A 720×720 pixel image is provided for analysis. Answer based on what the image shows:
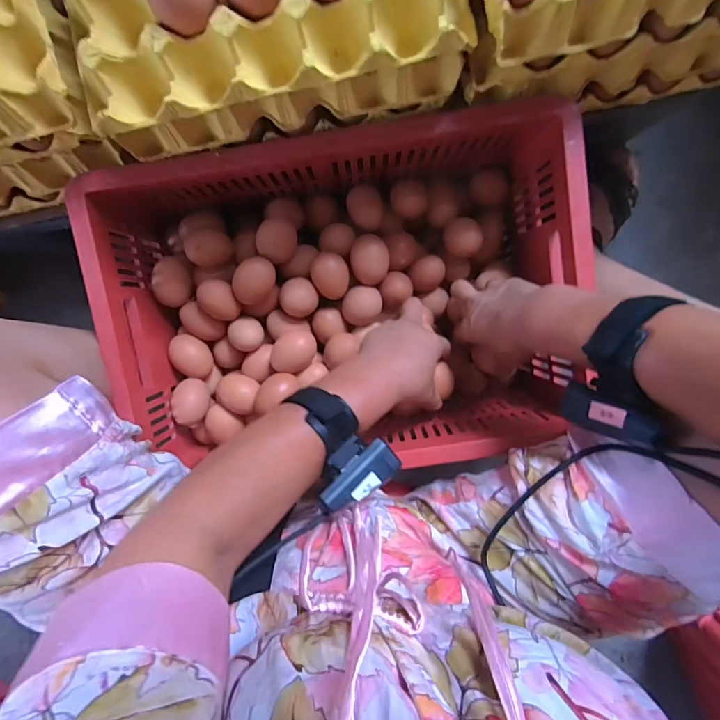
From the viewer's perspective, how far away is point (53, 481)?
28.5cm

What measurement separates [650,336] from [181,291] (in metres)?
0.455

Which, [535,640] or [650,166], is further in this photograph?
[650,166]

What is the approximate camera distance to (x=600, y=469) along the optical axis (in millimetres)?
331

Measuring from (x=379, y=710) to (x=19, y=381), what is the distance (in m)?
0.282

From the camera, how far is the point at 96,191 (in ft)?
1.337

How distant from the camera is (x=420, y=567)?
346 mm

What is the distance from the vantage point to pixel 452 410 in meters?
0.550

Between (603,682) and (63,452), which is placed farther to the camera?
(63,452)

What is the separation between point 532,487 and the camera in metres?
0.354

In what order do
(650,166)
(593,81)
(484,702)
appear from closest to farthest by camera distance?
(484,702) < (593,81) < (650,166)

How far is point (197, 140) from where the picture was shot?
39.4 centimetres

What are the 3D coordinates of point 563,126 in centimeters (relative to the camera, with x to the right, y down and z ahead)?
(18.1, -20.8, 39.8)

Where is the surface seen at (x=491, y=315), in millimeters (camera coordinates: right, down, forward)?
(121, -41, 412)

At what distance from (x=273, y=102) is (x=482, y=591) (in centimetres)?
43.3

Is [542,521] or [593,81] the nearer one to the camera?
[542,521]

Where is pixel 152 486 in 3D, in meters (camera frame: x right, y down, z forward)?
(-0.157, 0.095, 0.338)

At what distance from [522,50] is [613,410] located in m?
0.275

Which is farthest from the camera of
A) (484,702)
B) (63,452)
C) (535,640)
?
(63,452)

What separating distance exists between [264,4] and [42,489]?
35.7 centimetres

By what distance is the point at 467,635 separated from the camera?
9.25 inches

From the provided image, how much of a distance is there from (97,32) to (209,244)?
7.61 inches

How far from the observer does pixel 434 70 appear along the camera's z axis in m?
0.372
